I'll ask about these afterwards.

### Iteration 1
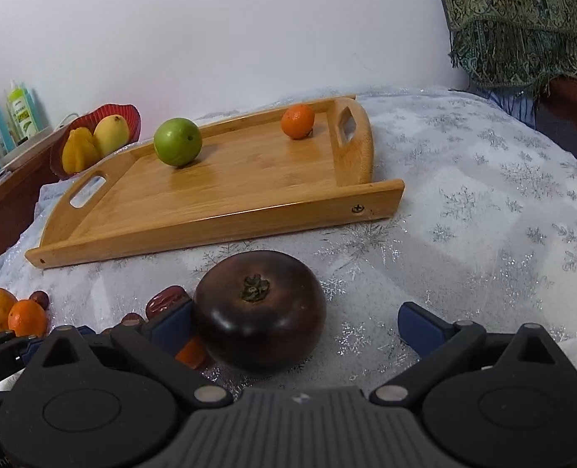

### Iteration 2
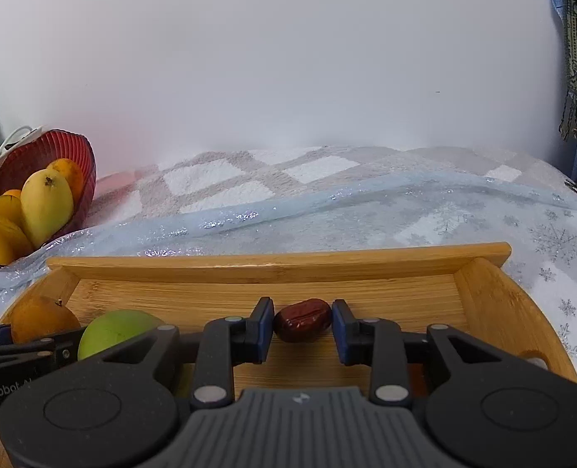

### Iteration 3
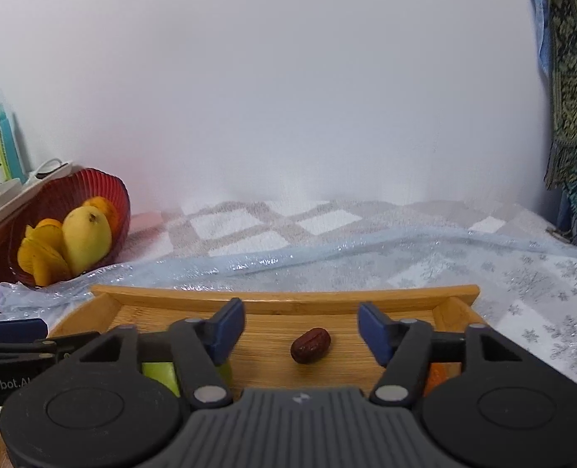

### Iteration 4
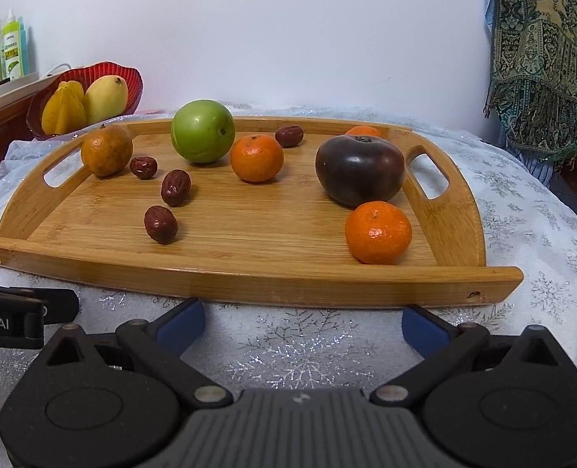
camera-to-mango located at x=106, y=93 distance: 0.37 m
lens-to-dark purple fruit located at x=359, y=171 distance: 0.20 m
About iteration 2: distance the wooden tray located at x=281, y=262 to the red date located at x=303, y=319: 0.07 m
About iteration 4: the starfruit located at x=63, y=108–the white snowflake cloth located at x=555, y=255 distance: 0.61 m
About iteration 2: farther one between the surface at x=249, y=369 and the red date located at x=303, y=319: The surface at x=249, y=369
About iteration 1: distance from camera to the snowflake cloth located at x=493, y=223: 0.18 m
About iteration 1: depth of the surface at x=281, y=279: 0.13 m
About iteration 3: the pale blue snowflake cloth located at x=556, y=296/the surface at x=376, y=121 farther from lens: The surface at x=376, y=121
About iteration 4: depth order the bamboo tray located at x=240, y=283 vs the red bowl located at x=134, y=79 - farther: The red bowl
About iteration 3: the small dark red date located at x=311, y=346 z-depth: 0.21 m
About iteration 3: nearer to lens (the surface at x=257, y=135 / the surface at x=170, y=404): The surface at x=170, y=404
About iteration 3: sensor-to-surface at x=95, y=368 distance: 0.06 m
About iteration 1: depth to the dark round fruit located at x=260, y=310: 0.12 m
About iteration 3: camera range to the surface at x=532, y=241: 0.32 m
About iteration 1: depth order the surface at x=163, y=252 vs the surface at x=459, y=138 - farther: The surface at x=459, y=138
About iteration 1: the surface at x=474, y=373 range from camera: 0.06 m
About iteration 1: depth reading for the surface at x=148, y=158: 0.43 m
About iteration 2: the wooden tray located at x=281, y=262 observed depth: 0.20 m
